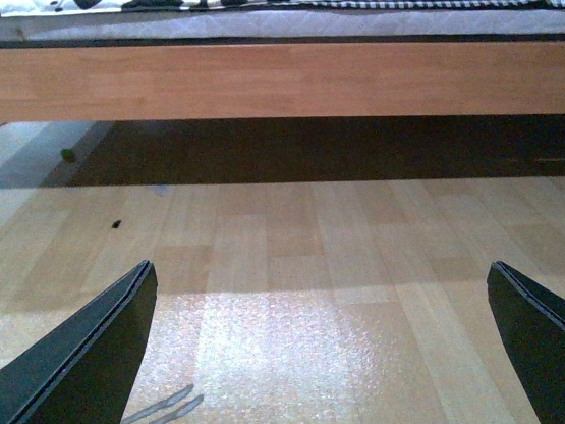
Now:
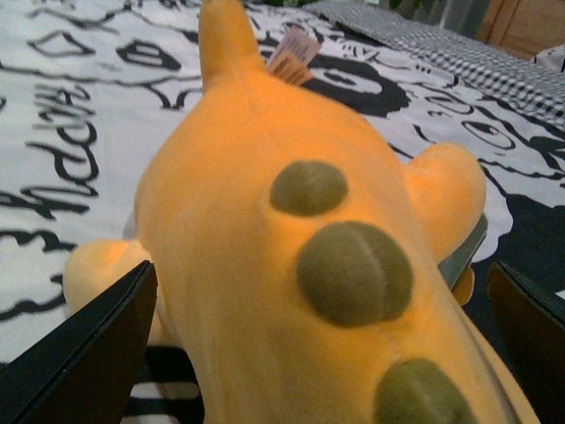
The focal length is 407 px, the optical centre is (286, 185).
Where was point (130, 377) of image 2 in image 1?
on the gripper
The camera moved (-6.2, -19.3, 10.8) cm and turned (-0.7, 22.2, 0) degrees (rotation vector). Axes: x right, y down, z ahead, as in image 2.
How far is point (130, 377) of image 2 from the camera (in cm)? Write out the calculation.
In image 1: it moves with the camera, so can't triangulate
Depth ≈ 8.7 cm
